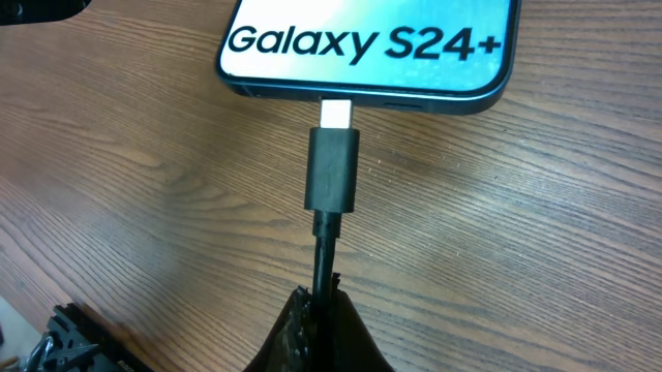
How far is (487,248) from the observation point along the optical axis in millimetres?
253

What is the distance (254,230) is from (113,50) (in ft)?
1.146

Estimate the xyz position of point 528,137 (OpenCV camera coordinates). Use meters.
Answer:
(0.152, -0.036, 0.254)

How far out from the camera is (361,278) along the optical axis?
0.285 m

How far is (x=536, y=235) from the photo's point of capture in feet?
0.796

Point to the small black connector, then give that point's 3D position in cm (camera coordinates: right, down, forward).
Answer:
(333, 168), at (0.1, -0.4, 8.7)

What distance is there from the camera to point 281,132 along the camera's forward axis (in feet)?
1.105

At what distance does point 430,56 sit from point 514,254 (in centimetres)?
21.3

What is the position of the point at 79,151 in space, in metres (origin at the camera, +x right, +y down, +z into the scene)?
(-0.341, -0.045, 0.456)

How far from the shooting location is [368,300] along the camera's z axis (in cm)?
28.0

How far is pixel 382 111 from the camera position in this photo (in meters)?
0.301

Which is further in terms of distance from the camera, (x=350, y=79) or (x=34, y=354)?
(x=34, y=354)

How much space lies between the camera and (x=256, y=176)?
34.0cm

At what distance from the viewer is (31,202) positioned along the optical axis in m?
0.481

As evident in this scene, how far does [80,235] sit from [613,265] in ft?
1.813

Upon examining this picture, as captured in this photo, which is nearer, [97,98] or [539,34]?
[539,34]

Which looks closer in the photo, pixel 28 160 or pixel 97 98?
pixel 97 98

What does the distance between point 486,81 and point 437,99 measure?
0.47 inches
